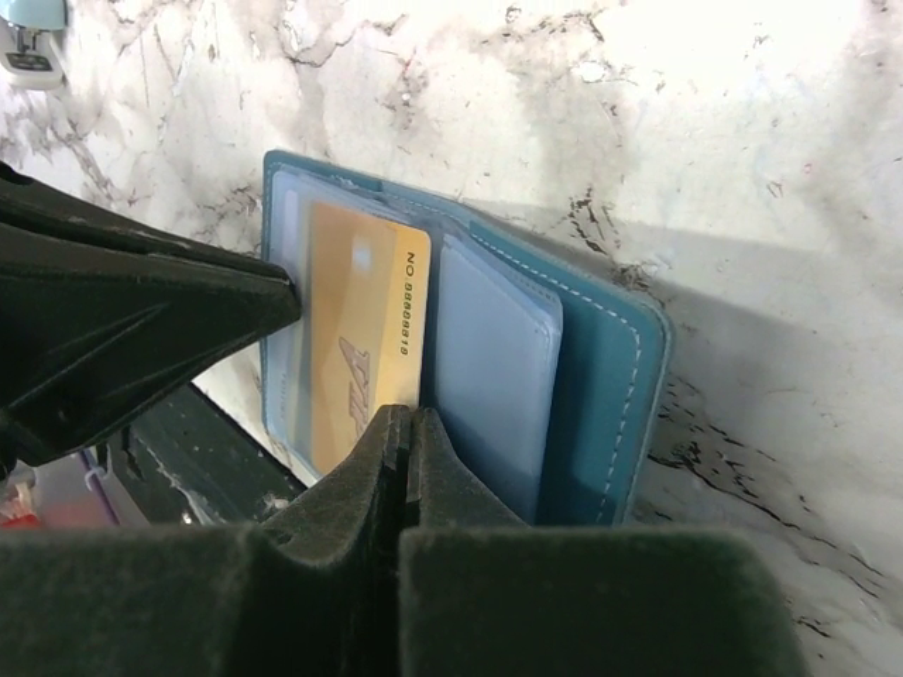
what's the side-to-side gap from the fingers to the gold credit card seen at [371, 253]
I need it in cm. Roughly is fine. Something like 1cm to the left.
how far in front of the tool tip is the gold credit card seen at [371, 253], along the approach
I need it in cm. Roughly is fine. 3cm along the approach axis.
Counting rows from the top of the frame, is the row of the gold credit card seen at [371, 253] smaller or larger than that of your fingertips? The row number is smaller for the gold credit card seen at [371, 253].
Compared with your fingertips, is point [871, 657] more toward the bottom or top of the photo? Point [871, 657] is nearer the bottom of the photo than the fingertips.
